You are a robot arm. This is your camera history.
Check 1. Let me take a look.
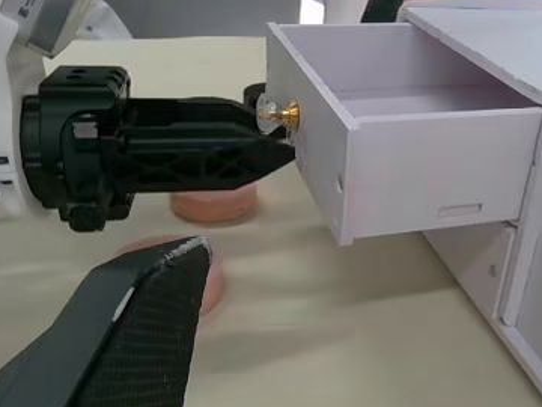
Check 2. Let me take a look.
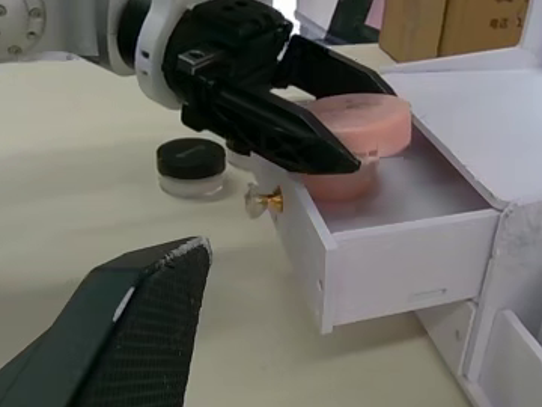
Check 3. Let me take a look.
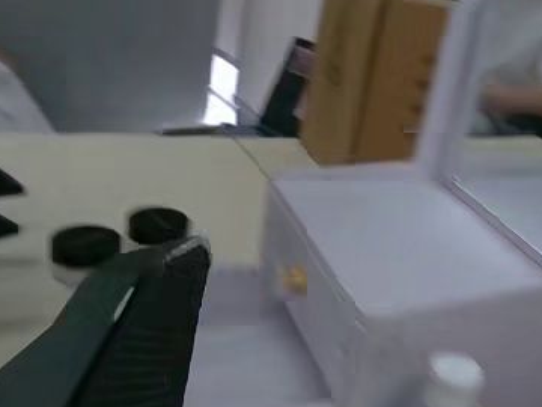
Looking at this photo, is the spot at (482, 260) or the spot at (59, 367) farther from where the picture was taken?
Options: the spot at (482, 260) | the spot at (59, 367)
the spot at (482, 260)

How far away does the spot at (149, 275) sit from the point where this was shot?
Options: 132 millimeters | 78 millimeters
78 millimeters

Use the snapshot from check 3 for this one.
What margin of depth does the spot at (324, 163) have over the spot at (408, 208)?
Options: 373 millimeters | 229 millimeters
373 millimeters

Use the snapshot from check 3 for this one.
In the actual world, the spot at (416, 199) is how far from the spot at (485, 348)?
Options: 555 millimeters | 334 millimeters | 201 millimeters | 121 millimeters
121 millimeters

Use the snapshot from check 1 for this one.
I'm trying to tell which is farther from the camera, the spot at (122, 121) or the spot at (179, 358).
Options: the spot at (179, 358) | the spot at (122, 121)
the spot at (122, 121)

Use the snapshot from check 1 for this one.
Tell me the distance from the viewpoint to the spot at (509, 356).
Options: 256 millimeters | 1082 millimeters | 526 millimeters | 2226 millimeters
256 millimeters

